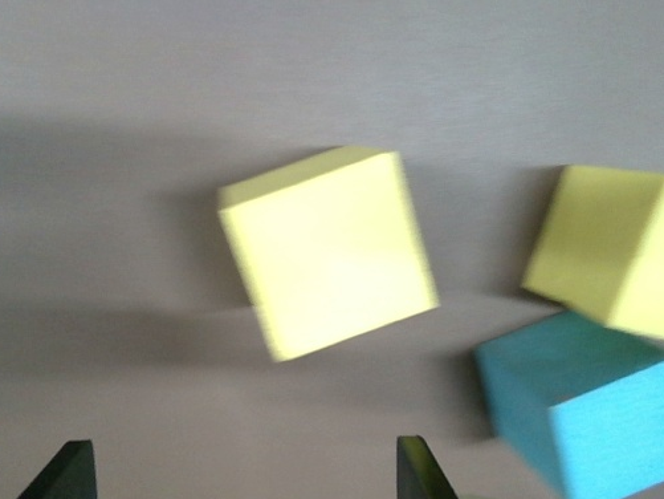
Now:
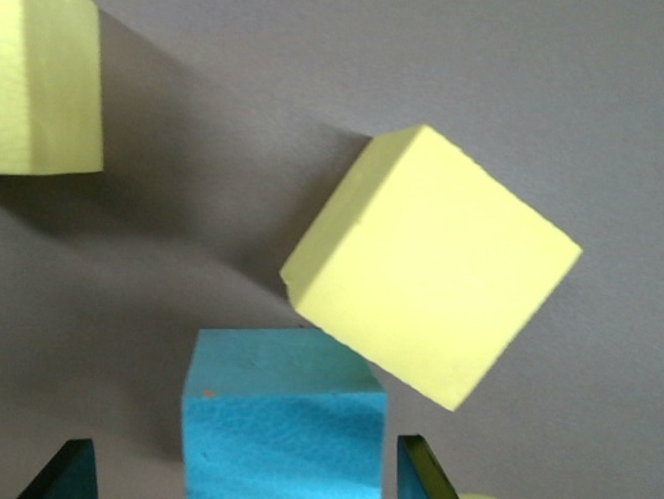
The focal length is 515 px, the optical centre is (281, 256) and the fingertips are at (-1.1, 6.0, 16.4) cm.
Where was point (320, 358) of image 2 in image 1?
[593, 342]
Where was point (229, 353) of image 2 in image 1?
[525, 358]
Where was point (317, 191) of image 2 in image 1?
[530, 214]
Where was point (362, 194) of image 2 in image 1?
[620, 227]
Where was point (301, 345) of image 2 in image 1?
[565, 334]
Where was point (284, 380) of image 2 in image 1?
[594, 368]
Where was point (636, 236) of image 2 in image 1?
out of view
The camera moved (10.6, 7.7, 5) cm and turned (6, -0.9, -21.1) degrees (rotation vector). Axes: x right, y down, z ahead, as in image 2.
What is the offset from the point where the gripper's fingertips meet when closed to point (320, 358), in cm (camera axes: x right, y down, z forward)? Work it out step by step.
In image 1: (593, 342)
Lens distortion: small
Corrected for the turn = (593, 342) rotated by (-6, 0.9, 21.1) degrees = (551, 513)
Parallax in x = 551 − 320 = 231 px
Pixels from centre = 551 − 281 = 270 px
Depth = (focal length × move right − pixels from centre × move ahead) ÷ parallax = (515 × 10.6 − 270 × 5) ÷ 231 = (5459 − 1350) ÷ 231 = 4109 ÷ 231 = 17.8 cm
Right of the camera = (x − centre x) × depth ÷ focal length = (320 − 281) × 17.8 ÷ 515 = 1.3 cm
Down from the camera = (y − centre y) × depth ÷ focal length = (358 − 256) × 17.8 ÷ 515 = 3.5 cm
Offset = (right, down, depth) − fingertips = (1.3, 3.5, 17.8) − (-1.1, 6.0, 16.4) = (2.4, -2.5, 1.4) cm
Between the fingers? no
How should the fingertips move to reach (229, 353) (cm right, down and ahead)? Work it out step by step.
In image 1: (525, 358)
Lens distortion: small
Corrected for the turn = (525, 358) rotated by (-6, 0.9, 21.1) degrees = (478, 502)
Parallax in x = 478 − 229 = 249 px
Pixels from centre = 478 − 281 = 197 px
Depth = (focal length × move right − pixels from centre × move ahead) ÷ parallax = (515 × 10.6 − 197 × 5) ÷ 249 = (5459 − 985) ÷ 249 = 4474 ÷ 249 = 18.0 cm
Right of the camera = (x − centre x) × depth ÷ focal length = (229 − 281) × 18.0 ÷ 515 = -1.8 cm
Down from the camera = (y − centre y) × depth ÷ focal length = (353 − 256) × 18.0 ÷ 515 = 3.4 cm
Offset = (right, down, depth) − fingertips = (-1.8, 3.4, 18.0) − (-1.1, 6.0, 16.4) = (-0.7, -2.6, 1.6) cm
Between the fingers? no
